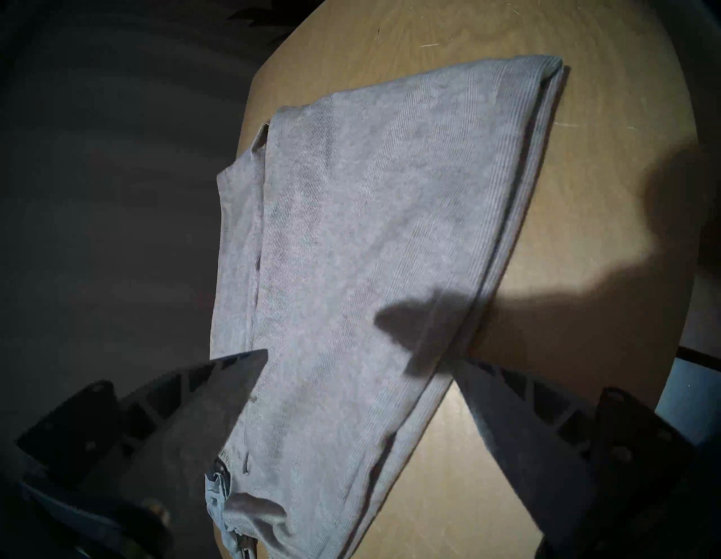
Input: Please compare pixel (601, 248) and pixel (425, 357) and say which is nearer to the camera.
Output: pixel (601, 248)
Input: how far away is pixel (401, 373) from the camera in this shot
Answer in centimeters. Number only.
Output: 13.7
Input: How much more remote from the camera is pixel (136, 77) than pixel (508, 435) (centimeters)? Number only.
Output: 61.1
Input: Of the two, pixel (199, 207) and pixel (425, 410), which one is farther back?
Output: pixel (199, 207)
